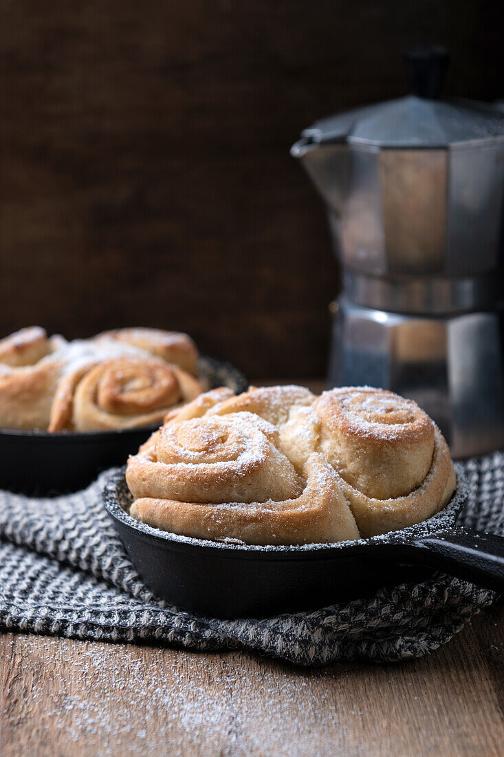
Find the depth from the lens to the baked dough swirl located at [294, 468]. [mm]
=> 561 mm
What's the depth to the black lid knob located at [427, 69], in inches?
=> 27.7 in
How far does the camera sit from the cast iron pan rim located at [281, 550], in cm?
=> 51.4 cm
